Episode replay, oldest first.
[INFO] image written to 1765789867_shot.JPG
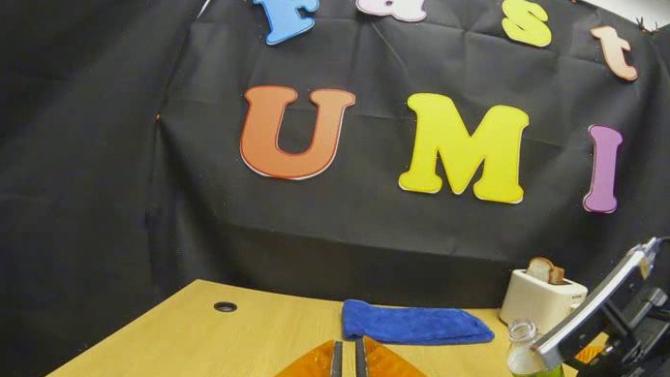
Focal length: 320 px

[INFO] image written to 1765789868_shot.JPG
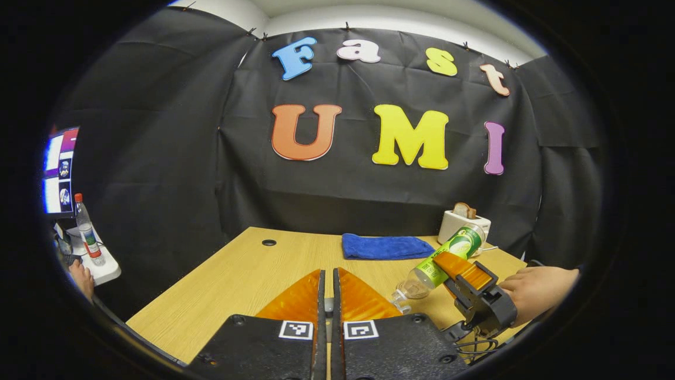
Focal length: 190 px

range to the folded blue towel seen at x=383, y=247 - 618 millimetres.
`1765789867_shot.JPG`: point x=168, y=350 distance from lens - 385 millimetres.
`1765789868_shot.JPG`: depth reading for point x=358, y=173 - 744 millimetres.
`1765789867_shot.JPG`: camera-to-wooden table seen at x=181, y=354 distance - 384 millimetres.
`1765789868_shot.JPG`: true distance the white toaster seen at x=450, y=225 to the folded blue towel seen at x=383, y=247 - 283 millimetres.
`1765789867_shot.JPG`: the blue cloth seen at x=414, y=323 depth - 595 millimetres.
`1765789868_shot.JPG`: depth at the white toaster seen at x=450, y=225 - 619 millimetres.
